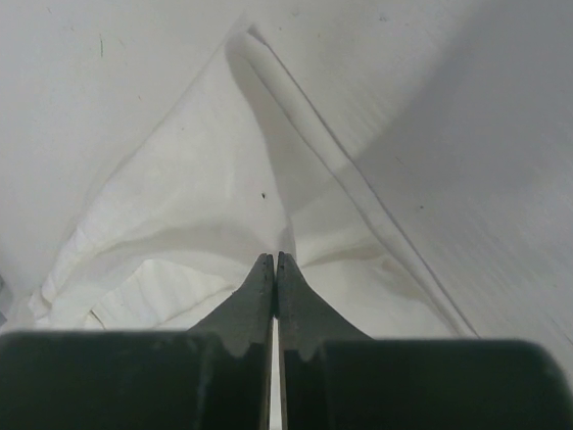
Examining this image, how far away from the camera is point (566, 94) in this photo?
0.117 metres

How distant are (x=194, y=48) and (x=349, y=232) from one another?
0.113 meters

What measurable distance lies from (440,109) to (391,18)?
3.5 centimetres

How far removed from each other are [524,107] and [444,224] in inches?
2.04

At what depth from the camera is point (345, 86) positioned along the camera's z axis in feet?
0.505

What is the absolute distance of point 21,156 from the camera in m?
0.365

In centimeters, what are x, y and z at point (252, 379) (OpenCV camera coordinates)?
(-0.4, 1.9, 4.7)

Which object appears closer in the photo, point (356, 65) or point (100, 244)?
point (356, 65)

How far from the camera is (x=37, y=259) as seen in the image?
0.494m

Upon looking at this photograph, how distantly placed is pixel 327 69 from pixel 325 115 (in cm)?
1.9

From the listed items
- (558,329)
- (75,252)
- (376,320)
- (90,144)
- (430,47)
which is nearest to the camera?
(430,47)

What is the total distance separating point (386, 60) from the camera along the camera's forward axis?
0.141 meters

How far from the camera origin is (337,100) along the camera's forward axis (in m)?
0.159

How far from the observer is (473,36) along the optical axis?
12.3 cm

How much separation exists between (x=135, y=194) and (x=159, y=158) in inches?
1.91

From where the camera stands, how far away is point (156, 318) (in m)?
0.350

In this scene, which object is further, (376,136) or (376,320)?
(376,320)

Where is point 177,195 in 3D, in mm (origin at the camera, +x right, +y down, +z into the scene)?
(-68, -12, 248)

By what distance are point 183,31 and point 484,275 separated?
6.72 inches

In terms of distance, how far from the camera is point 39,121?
0.310 m

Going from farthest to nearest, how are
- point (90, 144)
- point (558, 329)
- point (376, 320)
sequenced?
1. point (90, 144)
2. point (376, 320)
3. point (558, 329)

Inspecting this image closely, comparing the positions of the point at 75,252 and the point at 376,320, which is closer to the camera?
the point at 376,320

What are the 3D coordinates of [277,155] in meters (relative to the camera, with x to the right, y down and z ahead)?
(-0.004, -0.028, 0.189)
